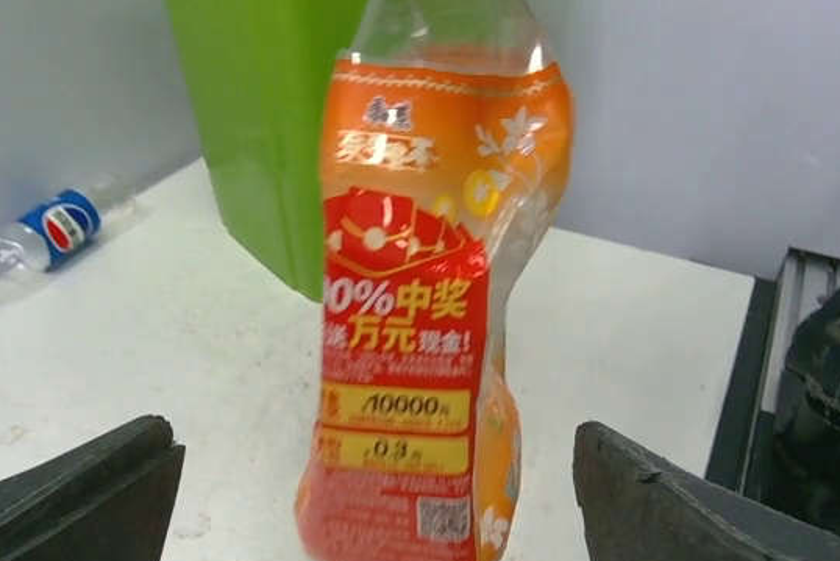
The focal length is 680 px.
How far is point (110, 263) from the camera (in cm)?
72.4
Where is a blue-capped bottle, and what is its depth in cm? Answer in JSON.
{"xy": [36, 241], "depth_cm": 68.1}
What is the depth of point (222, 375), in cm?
58.8
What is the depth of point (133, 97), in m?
0.794
